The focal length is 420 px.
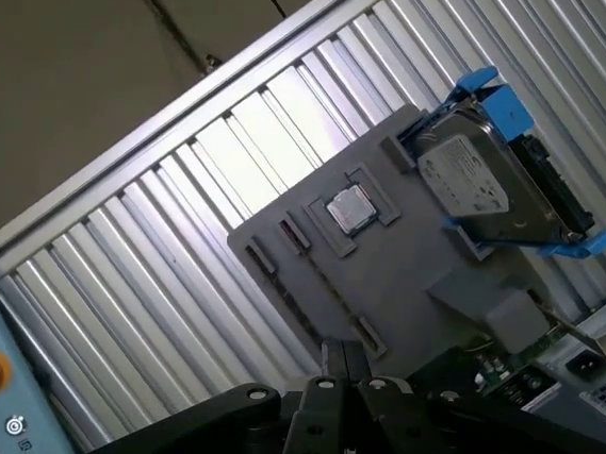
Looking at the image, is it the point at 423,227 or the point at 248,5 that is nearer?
the point at 423,227

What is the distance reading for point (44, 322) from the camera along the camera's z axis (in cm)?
38.1

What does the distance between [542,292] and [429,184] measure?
0.148 m

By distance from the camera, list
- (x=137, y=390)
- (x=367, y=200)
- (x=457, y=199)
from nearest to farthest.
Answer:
(x=457, y=199) → (x=367, y=200) → (x=137, y=390)

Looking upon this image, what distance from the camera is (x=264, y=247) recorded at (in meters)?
0.368

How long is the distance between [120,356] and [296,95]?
0.929 ft

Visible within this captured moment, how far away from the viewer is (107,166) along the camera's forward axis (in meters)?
0.372

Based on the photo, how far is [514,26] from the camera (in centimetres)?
37.2

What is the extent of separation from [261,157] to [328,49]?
114mm

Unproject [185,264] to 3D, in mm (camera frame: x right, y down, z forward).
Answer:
(-105, 33, 379)

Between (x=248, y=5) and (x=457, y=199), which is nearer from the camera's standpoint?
(x=457, y=199)

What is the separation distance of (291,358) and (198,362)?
0.083 metres

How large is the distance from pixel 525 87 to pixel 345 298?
0.823ft

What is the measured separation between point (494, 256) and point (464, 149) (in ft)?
0.492

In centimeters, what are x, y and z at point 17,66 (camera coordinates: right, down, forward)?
(-74.1, -41.8, 109.6)

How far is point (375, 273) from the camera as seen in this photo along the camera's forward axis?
370 mm

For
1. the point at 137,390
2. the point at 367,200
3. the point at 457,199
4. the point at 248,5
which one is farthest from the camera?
the point at 248,5

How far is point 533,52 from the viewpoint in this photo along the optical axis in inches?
14.67

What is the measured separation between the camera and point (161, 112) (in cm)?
37.3

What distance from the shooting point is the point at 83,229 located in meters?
0.379

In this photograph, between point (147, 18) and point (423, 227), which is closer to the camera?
point (423, 227)

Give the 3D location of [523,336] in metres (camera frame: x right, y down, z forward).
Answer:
(0.125, 0.062, 0.234)

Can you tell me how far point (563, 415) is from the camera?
29.4cm
